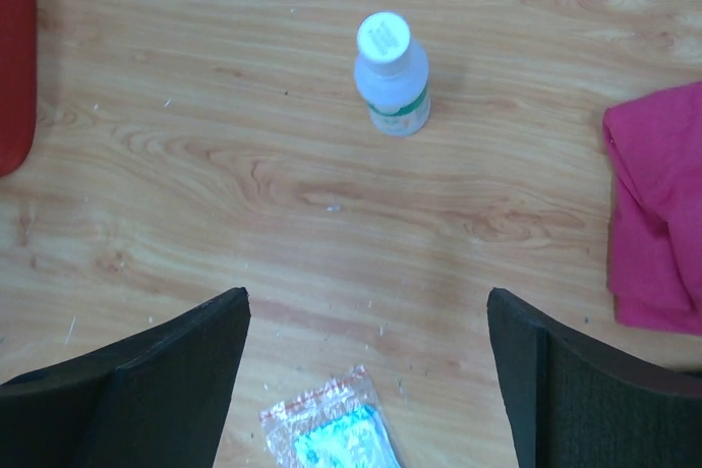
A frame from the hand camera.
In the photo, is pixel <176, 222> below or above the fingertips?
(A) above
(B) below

(A) above

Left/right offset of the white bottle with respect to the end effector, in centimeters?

0.9 cm to the right

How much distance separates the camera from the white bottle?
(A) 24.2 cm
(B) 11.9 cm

(A) 24.2 cm

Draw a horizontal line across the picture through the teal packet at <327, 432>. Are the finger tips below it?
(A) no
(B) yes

(A) no

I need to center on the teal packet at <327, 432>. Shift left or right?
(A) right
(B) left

(B) left

